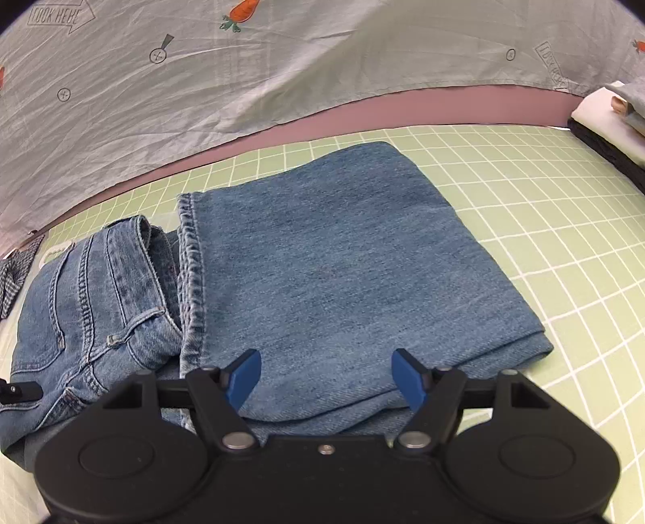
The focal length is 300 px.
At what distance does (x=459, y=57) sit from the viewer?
35.1 cm

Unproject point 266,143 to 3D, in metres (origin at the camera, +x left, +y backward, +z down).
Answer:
(0.094, -0.413, -0.207)

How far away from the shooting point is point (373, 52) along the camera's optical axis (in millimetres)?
345

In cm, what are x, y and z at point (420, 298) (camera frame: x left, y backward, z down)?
(-6.1, -19.7, 1.1)

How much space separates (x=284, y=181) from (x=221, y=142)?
0.712 feet

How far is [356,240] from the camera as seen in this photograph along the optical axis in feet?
0.790

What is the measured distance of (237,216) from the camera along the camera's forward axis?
25.7 cm

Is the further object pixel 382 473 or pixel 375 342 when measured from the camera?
pixel 375 342

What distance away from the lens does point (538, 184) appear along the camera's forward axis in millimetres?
298

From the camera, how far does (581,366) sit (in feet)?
0.521

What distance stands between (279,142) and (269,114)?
46 mm

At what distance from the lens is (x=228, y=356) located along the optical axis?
0.625ft

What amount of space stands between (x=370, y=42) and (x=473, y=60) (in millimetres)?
180

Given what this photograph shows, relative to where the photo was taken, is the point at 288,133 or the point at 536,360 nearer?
the point at 536,360

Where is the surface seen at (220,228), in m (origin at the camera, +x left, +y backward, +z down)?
(0.095, -0.249, -0.047)

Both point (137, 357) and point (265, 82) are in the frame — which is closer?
point (137, 357)

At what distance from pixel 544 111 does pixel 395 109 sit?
0.322 meters

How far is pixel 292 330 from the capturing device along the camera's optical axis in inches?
7.83

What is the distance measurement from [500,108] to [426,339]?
18.84 inches

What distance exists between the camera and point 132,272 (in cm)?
21.6

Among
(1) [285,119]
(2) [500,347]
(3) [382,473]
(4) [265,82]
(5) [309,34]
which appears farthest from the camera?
(1) [285,119]

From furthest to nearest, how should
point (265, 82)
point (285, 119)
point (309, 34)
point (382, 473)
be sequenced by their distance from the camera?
point (285, 119) > point (265, 82) > point (309, 34) > point (382, 473)

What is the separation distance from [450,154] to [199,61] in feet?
1.227
